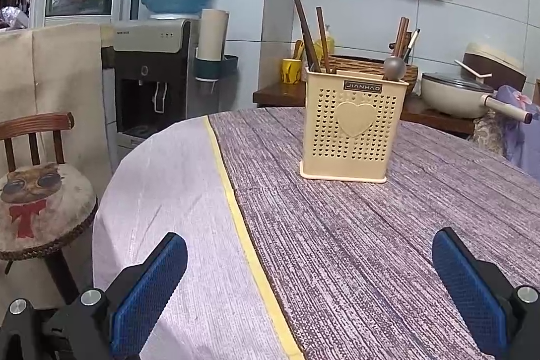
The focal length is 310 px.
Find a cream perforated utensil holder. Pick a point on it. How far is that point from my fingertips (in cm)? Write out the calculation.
Where the fingertips would meet: at (308, 224), depth: about 13.1 cm
Cream perforated utensil holder: at (353, 110), depth: about 41.1 cm
Forward = object depth - fingertip depth = 41.1 - 13.1 = 28.0 cm
Right of the fingertips: about 6.0 cm
Down from the fingertips: about -8.2 cm
Distance = sqrt(forward^2 + right^2 + down^2) = sqrt(28.0^2 + 6.0^2 + (-8.2)^2) = 29.8 cm
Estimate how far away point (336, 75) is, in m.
0.39
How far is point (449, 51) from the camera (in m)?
1.29
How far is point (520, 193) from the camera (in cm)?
44.6
